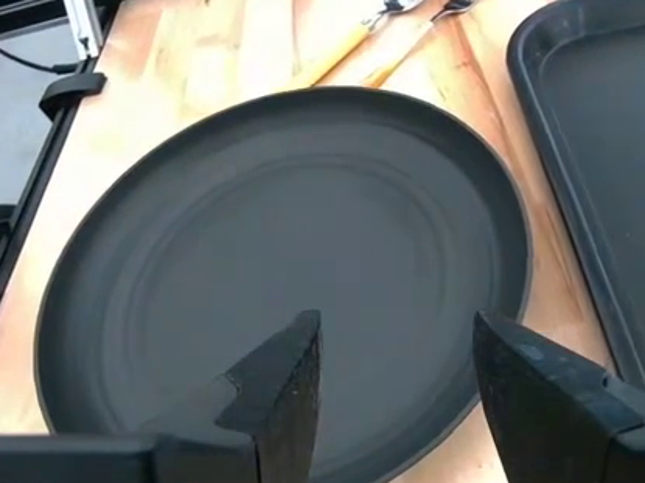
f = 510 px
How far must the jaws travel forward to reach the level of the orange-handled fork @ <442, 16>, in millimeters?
Looks like 352 mm.

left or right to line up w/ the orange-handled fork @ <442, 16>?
Right!

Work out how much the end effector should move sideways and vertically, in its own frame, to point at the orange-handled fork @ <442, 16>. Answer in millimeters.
The gripper should go 58 mm right and 85 mm up.

